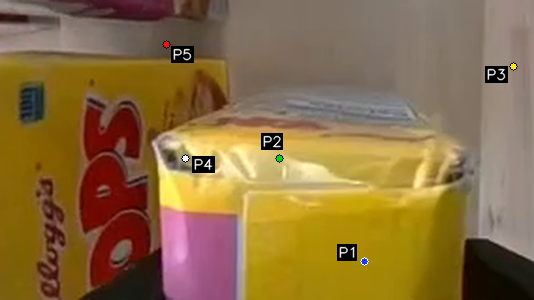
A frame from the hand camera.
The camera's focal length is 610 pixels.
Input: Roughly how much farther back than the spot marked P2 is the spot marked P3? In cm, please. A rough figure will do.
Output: 24cm behind.
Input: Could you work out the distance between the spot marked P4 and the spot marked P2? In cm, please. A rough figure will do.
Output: Roughly 1cm in a straight line.
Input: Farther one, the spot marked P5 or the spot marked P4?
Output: The spot marked P5 is the more distant one.
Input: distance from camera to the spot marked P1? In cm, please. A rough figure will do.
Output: 7cm or so.
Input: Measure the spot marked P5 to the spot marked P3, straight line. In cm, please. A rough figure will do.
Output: My estimate is 19cm.
